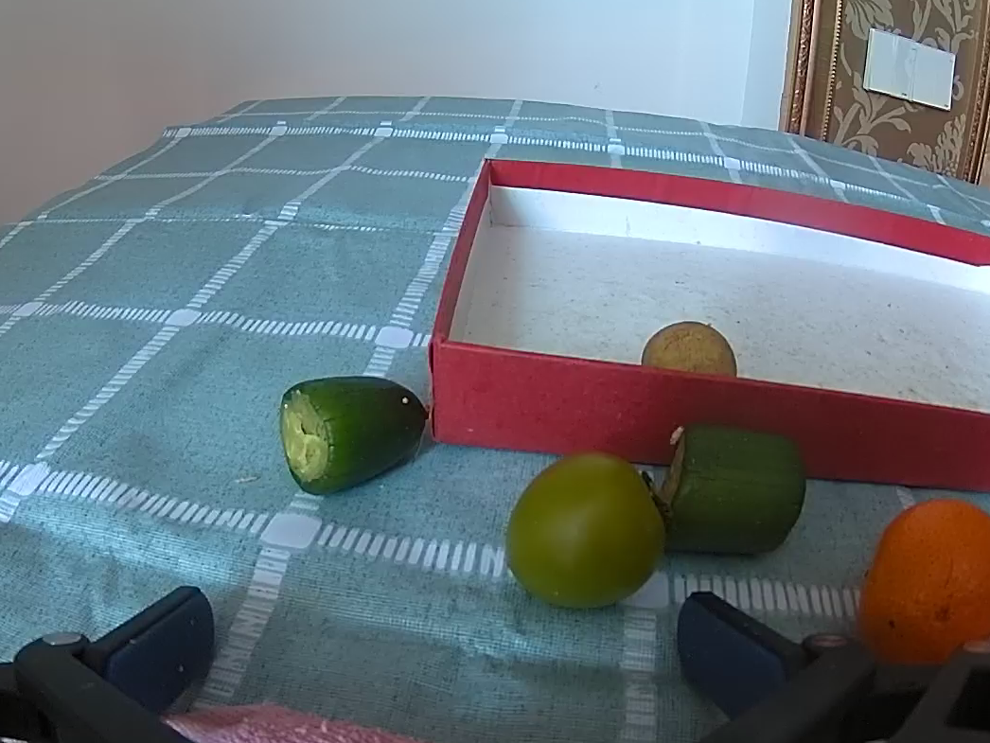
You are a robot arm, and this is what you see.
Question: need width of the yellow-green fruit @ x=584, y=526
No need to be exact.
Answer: 3 cm

